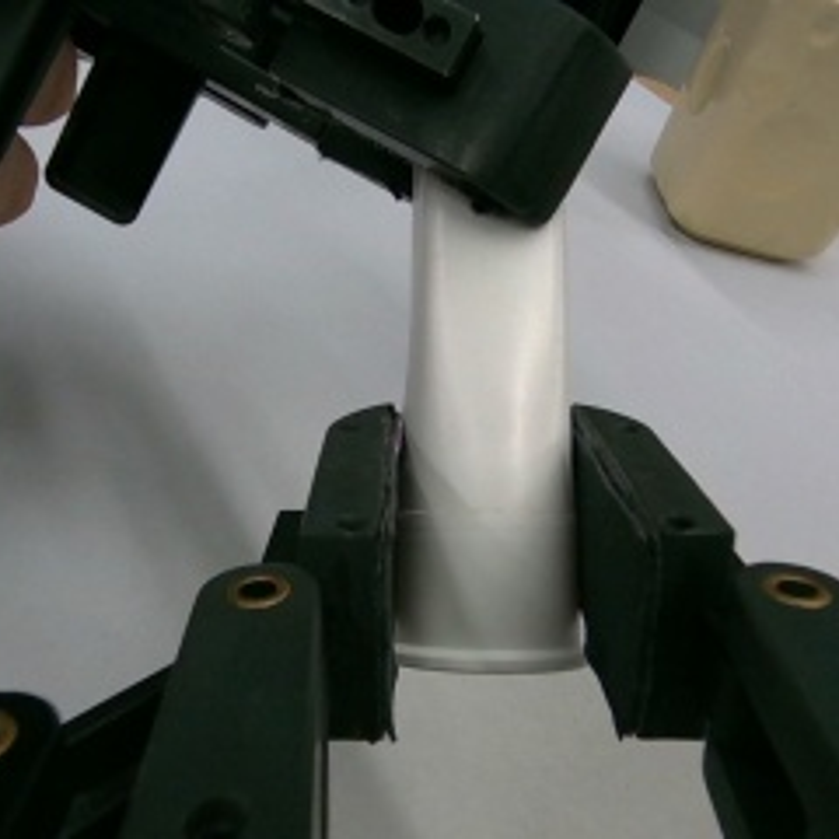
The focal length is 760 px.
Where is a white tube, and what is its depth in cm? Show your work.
Position in the image: (484, 575)
Edges: (407, 422), (568, 422)
Size in pixels = 568 − 407 = 161 px
True size ≈ 1.9 cm
Distance = focal length × true size / size in pixels = 760 × 1.9 / 161 = 9.0 cm
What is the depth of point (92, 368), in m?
0.207
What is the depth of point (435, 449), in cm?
8.6
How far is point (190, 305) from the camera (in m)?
0.237
